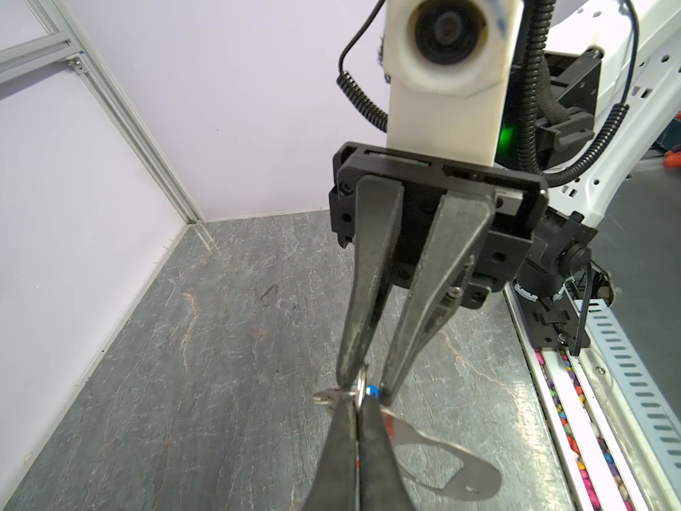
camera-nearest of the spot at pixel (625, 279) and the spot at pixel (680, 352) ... the spot at pixel (680, 352)
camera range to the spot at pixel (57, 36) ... 51 centimetres
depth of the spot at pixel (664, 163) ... 54 centimetres
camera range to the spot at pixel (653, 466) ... 29 centimetres
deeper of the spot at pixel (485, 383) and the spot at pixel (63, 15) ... the spot at pixel (63, 15)
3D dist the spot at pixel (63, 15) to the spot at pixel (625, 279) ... 102 centimetres
